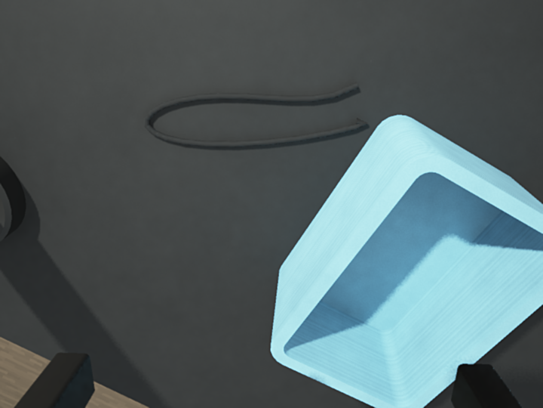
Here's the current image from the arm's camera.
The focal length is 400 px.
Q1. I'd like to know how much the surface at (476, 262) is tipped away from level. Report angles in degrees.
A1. ~90°.

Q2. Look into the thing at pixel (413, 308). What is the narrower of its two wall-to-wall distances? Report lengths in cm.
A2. ~10 centimetres.

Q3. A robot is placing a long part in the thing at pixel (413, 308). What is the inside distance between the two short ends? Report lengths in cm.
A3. ~15 centimetres.

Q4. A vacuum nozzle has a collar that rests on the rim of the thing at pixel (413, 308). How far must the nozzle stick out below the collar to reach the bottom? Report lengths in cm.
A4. ~7 centimetres.

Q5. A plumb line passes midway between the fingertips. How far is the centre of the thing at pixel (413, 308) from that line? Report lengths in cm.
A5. ~10 centimetres.

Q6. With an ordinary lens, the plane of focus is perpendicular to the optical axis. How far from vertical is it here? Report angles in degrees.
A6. ~63°.

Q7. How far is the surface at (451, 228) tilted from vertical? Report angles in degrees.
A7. ~90°.

